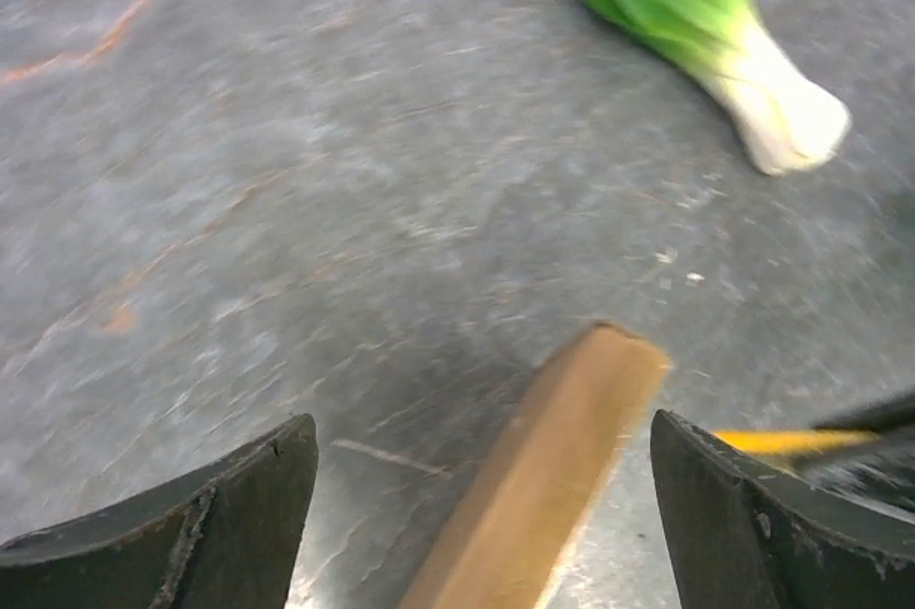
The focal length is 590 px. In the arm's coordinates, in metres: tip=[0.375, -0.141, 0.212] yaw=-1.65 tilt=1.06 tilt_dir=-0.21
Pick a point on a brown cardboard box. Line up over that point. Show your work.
Brown cardboard box: pixel (479, 593)
Spot straight below the gripper: (411, 449)
Gap right in the picture ≈ 0.013 m
Gap up in the picture ≈ -0.054 m
Picture right, in the arm's axes = (cos(yaw), sin(yaw)) = (cos(-1.65), sin(-1.65)) = (-0.079, -0.997)
Picture up, in the arm's axes = (-sin(yaw), cos(yaw)) = (0.997, -0.079)
Move = gap right × picture right + gap up × picture up = 0.013 × (-0.079, -0.997) + (-0.054) × (0.997, -0.079) = (-0.055, -0.009) m
New position = tip + move = (0.375, -0.141) + (-0.055, -0.009) = (0.320, -0.150) m
Distance to move = √((-0.055)² + (-0.009)²) = 0.056 m
Lined up before the move (within 0.02 m)? 0.056 ≥ 0.02, so no
